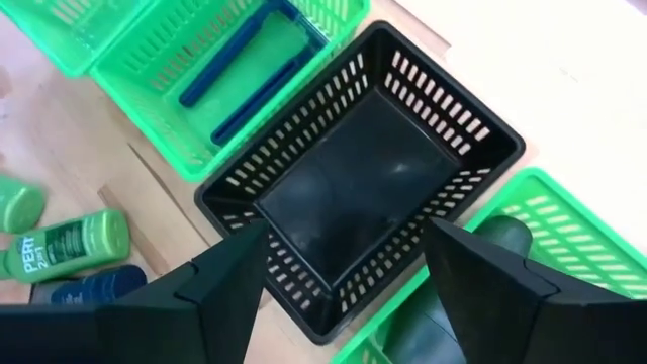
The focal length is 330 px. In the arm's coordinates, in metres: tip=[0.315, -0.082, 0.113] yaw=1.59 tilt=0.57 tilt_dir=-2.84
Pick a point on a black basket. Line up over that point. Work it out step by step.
Black basket: at (378, 155)
Where the gripper would land: (366, 238)
Error right in the image ≈ 0.009 m
Error up in the image ≈ 0.059 m
Image right, in the arm's axes = (cos(yaw), sin(yaw)) = (cos(1.59), sin(1.59)) = (-0.019, 1.000)
Image up, in the arm's axes = (-sin(yaw), cos(yaw)) = (-1.000, -0.019)
Move = error right · image right + error up · image up = 0.009 · (-0.019, 1.000) + 0.059 · (-1.000, -0.019) = (-0.059, 0.008) m
Target = tip + move = (0.315, -0.082) + (-0.059, 0.008) = (0.256, -0.074) m
Distance to move = √((-0.059)² + 0.008²) = 0.060 m
Lined up already (within 0.02 m)? 0.060 ≥ 0.02, so no
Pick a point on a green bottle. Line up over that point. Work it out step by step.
Green bottle: at (75, 246)
Where the gripper would land: (366, 238)
Error right in the image ≈ -0.199 m
Error up in the image ≈ -0.007 m
Image right, in the arm's axes = (cos(yaw), sin(yaw)) = (cos(1.59), sin(1.59)) = (-0.019, 1.000)
Image up, in the arm's axes = (-sin(yaw), cos(yaw)) = (-1.000, -0.019)
Move = error right · image right + error up · image up = -0.199 · (-0.019, 1.000) + (-0.007) · (-1.000, -0.019) = (0.011, -0.199) m
Target = tip + move = (0.315, -0.082) + (0.011, -0.199) = (0.326, -0.281) m
Distance to move = √(0.011² + (-0.199)²) = 0.199 m
Lined up already (within 0.02 m)? 0.199 ≥ 0.02, so no
